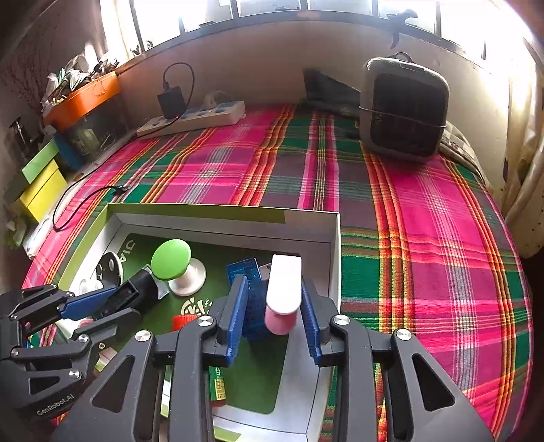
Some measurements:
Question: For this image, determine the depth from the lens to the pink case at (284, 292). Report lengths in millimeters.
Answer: 100

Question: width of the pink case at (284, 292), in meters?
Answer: 0.017

